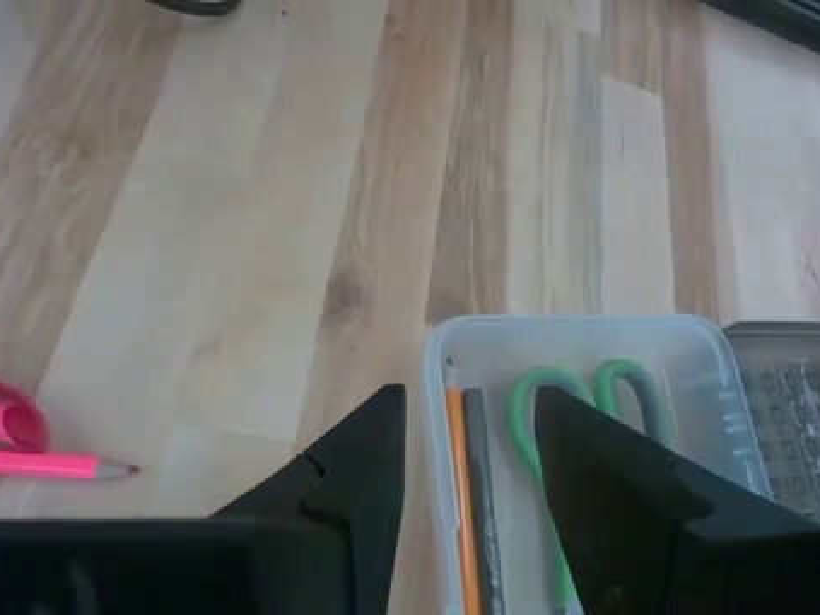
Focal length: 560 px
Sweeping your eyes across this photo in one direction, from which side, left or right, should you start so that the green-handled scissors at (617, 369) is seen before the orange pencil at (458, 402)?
Right.
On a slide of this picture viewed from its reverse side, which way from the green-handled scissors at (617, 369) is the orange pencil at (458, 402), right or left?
Right.
